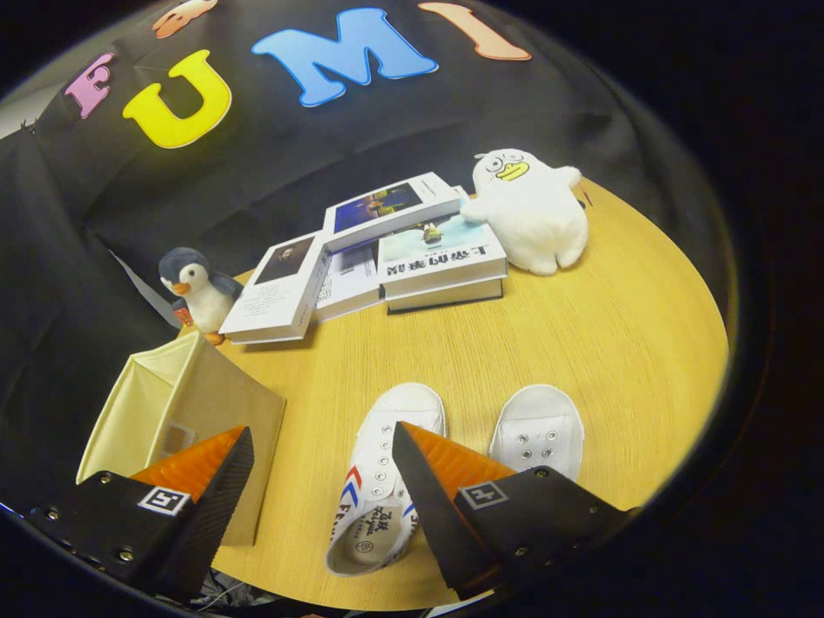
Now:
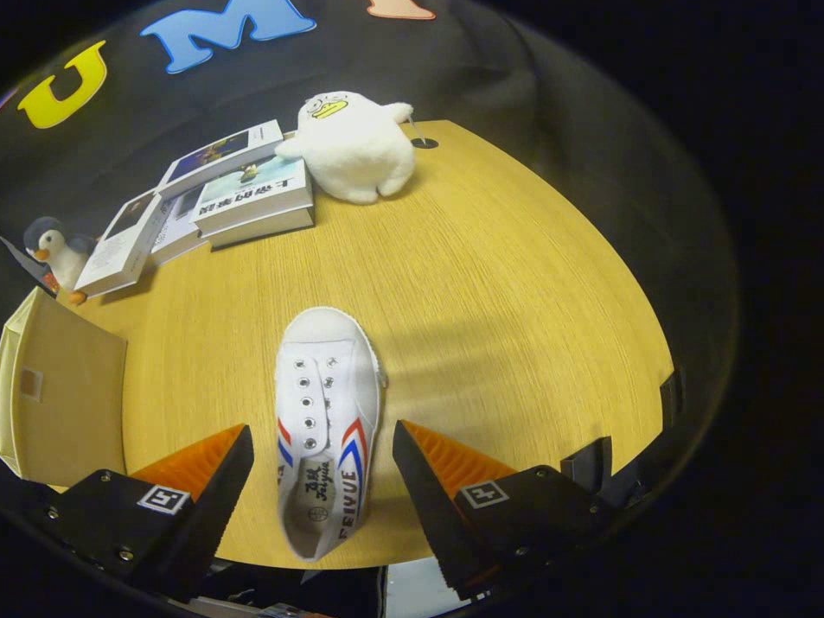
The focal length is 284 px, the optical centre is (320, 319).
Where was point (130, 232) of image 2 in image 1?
[292, 282]
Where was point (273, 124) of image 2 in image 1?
[434, 177]
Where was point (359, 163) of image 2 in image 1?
[549, 233]
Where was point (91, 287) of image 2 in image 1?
[243, 334]
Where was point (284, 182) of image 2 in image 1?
[480, 249]
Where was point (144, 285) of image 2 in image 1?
[308, 341]
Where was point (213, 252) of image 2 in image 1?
[391, 315]
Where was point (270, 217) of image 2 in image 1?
[465, 285]
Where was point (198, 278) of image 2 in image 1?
[379, 342]
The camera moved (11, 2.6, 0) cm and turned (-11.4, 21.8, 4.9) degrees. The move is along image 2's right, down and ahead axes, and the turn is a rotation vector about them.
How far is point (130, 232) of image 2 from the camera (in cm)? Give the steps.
Same point in image 1: (292, 282)
Lens distortion: too large to triangulate
Estimated depth ≈ 40.4 cm
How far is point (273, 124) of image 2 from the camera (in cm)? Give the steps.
Same point in image 1: (434, 177)
Lens distortion: too large to triangulate
Estimated depth ≈ 41.8 cm
